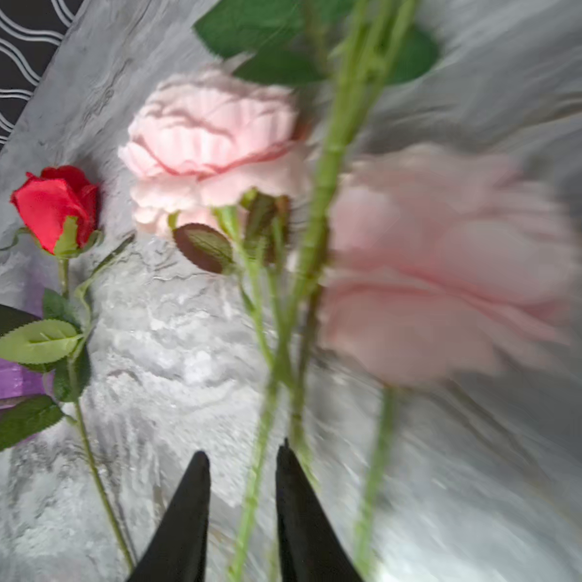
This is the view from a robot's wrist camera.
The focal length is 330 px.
### Relative to where the hand is now, is the stem at (x=383, y=439) left or right? Return JSON.
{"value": "right"}

### Say whether the tall flower at (x=209, y=146) is less than 2.3 inches from the pincer tips. Return JSON.
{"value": false}

### I want to know how far the stem at (x=383, y=439) is from the camera. (in inches) Return JSON.
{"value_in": 4.8}

